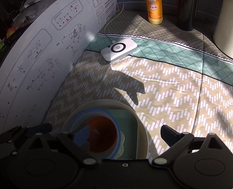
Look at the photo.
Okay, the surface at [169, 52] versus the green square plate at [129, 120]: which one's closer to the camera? the green square plate at [129, 120]
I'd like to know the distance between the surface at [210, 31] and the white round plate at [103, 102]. 46.7 cm
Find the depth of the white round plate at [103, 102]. 25.7 cm
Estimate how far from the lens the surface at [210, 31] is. 30.9 cm
